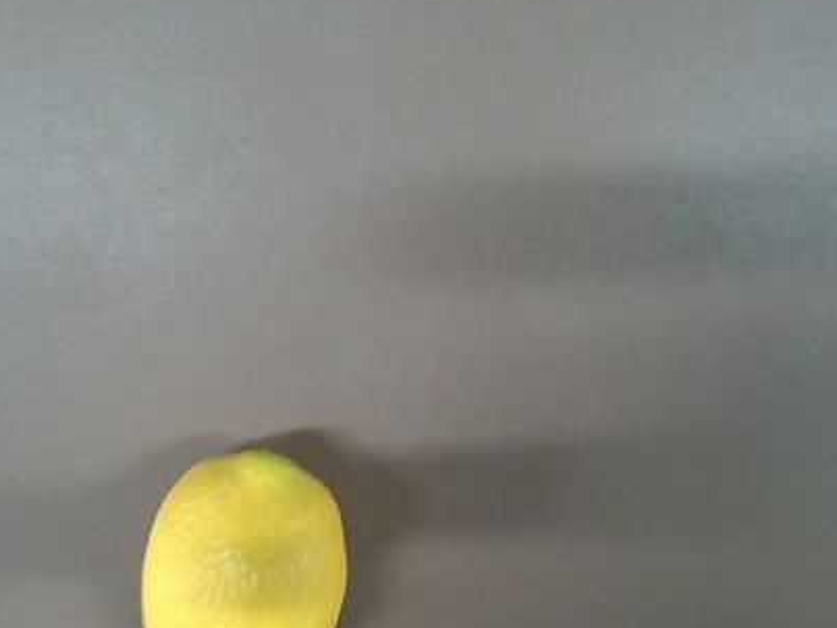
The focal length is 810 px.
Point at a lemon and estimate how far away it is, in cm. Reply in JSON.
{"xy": [244, 574], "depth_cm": 22.6}
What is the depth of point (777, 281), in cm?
26.0
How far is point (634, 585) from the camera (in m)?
0.286
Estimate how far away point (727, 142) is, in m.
0.250
